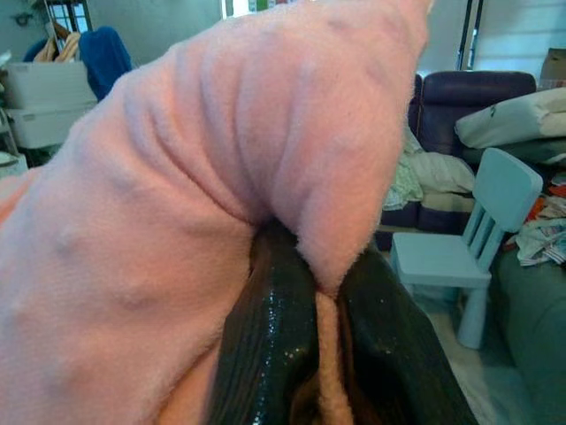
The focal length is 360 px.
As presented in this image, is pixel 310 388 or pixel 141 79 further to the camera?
pixel 141 79

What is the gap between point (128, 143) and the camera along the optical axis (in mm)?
93

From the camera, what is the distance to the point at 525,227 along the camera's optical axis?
3.249 feet

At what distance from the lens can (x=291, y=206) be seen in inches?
3.08

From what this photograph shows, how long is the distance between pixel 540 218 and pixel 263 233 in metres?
1.155

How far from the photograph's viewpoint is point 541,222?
977 mm

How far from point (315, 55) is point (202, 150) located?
35mm

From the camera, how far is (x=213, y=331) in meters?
0.083

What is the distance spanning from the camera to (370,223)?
0.230 feet

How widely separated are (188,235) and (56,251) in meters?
0.030

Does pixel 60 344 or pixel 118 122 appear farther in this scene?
pixel 118 122

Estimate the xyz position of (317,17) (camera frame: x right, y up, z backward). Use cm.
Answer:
(0.9, 4.9, -8.9)

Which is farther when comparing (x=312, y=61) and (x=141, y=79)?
(x=141, y=79)

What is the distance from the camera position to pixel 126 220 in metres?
0.084

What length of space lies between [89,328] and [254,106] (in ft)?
0.197

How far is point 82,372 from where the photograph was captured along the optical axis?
74mm

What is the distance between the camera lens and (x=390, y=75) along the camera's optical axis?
0.273 ft

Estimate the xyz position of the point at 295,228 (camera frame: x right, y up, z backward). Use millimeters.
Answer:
(3, -4, -79)

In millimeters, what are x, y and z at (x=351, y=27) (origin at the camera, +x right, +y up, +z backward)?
(17, 45, -87)

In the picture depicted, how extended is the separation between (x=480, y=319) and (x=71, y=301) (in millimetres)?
1283

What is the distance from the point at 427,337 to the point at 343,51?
0.062m
